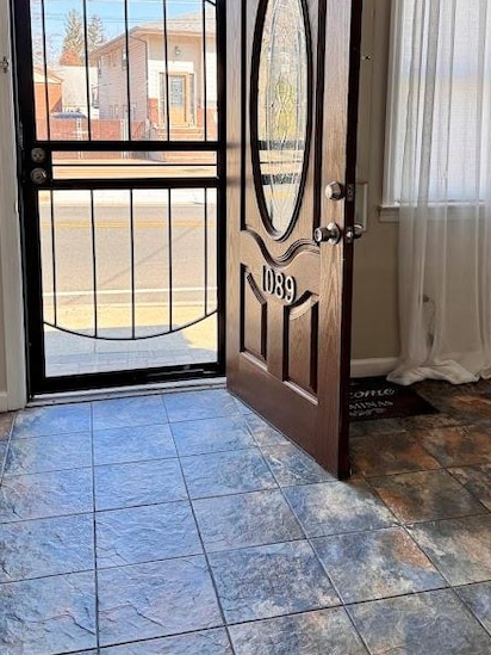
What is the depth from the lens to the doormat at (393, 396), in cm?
314.0
